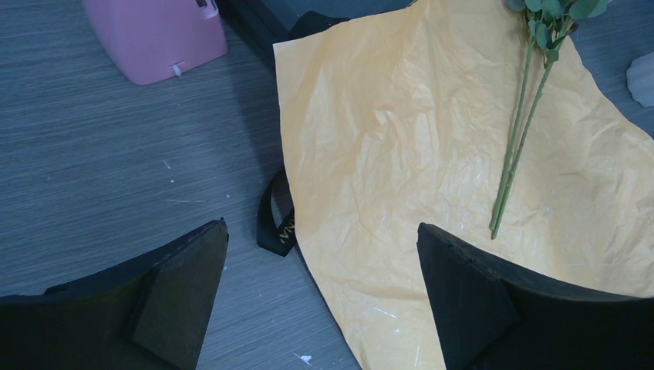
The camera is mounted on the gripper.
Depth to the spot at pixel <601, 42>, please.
20.8 inches
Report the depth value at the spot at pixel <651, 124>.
21.1 inches
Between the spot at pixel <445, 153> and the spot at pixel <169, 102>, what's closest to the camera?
the spot at pixel <169, 102>
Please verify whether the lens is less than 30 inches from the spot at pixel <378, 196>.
yep
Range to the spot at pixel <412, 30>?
15.2 inches
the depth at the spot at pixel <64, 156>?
12.3 inches
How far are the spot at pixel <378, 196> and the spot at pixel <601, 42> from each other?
18.7 inches
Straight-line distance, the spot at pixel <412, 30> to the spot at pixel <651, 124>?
18.0 inches
